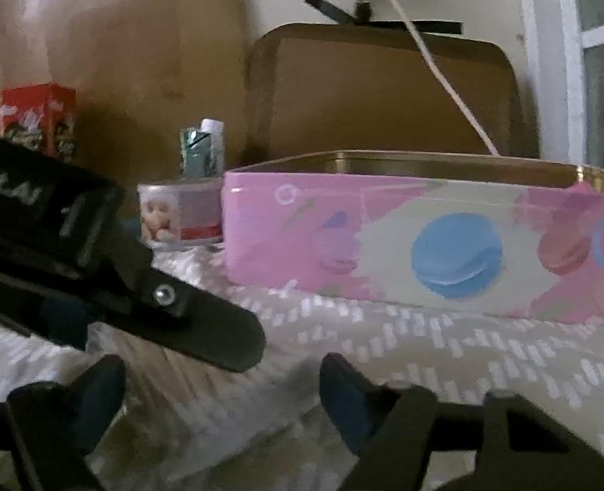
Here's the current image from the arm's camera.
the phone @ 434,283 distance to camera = No phone in view.
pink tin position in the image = 457,249
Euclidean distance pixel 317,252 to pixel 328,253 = 0.6 cm.
